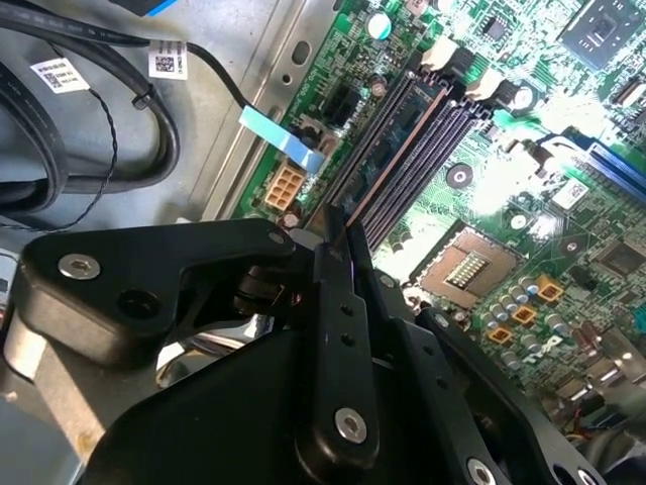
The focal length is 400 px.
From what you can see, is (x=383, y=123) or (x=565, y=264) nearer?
(x=383, y=123)

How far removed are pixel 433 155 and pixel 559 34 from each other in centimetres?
6.2

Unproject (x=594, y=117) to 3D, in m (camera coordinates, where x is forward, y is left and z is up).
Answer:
(0.166, -0.114, 0.052)

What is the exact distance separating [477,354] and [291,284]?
55mm

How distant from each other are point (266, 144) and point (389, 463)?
0.135 metres

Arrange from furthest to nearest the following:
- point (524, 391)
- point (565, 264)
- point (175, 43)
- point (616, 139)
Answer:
1. point (524, 391)
2. point (565, 264)
3. point (616, 139)
4. point (175, 43)

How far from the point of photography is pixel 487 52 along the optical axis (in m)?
0.151

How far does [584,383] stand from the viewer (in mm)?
252

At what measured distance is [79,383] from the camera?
0.062 metres

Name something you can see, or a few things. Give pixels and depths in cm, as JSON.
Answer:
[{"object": "ram", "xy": [399, 142], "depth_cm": 16.4}]

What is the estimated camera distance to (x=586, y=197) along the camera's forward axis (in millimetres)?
186

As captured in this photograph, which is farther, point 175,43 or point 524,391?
point 524,391

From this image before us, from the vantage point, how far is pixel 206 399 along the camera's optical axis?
65 mm

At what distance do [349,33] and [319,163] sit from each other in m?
0.049

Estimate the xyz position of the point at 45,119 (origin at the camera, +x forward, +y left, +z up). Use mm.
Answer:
(148, 103, 46)

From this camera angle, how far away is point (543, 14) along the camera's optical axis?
145 mm

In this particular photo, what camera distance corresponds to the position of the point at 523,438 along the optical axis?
8.4 centimetres

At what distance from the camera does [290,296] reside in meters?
0.115
